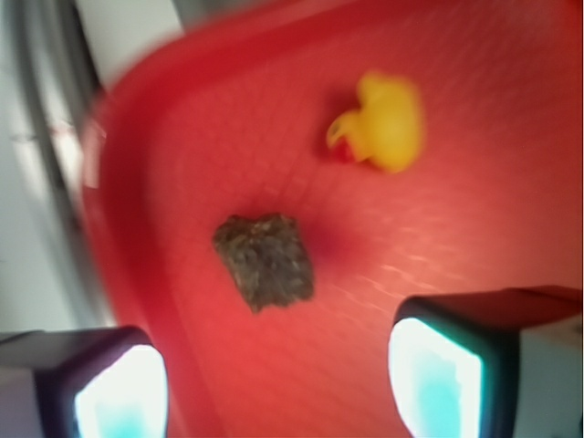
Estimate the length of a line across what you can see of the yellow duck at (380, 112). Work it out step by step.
Physical size ≈ 2.7 cm
Edge pixels: (369, 160), (389, 77)
Apparent size = sqrt((389 - 369)^2 + (160 - 77)^2) = 85 px
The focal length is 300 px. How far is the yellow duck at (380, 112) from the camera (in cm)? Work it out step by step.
Distance from the camera = focal length * physical size / apparent size = 300 * 2.7 / 85 = 9.5 cm
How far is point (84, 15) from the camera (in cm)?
12.1
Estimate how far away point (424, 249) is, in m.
0.12
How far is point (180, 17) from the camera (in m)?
0.12
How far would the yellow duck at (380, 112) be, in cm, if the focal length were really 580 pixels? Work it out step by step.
Distance from the camera = focal length * physical size / apparent size = 580 * 2.7 / 85 = 18.4 cm
